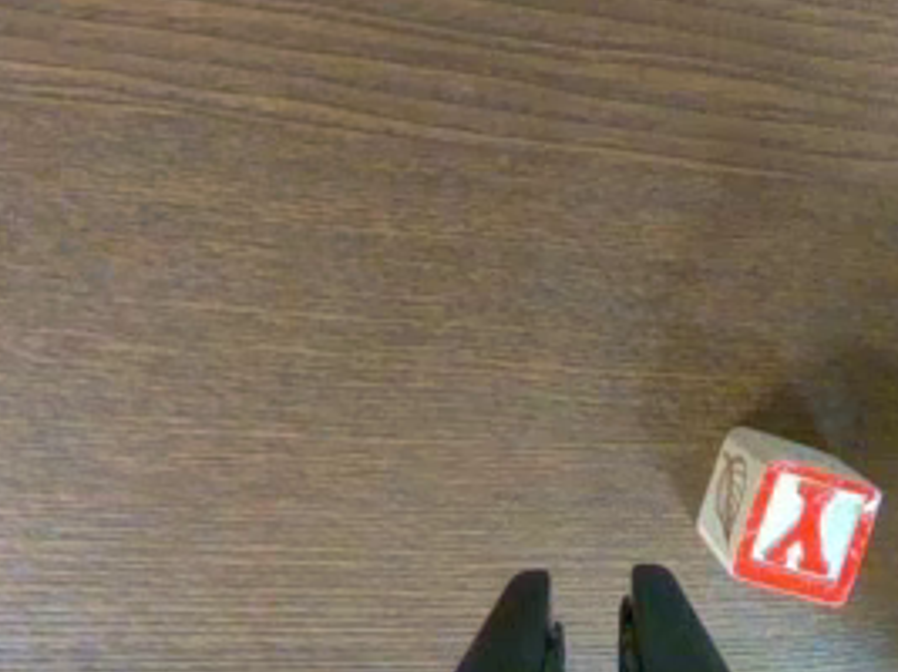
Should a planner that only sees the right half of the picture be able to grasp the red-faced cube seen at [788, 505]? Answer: yes
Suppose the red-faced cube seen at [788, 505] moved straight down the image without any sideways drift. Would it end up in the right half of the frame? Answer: yes
